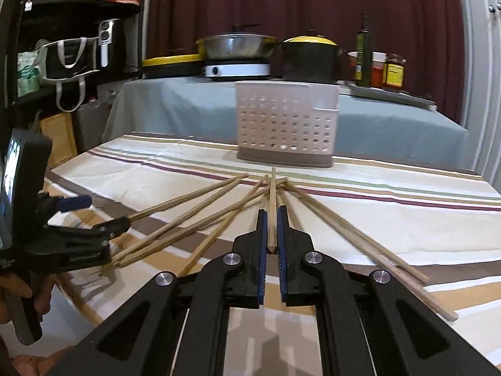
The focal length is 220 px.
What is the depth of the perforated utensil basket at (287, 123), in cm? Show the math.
Physical size ≈ 18.0 cm
Edge pixels: (237, 121), (336, 126)
Size in pixels = sqrt((336 - 237)^2 + (126 - 121)^2) = 99 px
Distance from the camera = focal length * physical size / size in pixels = 220 * 18.0 / 99 = 40.0 cm
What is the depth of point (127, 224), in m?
0.199
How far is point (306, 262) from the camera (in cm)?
6.9
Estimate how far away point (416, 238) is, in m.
0.207
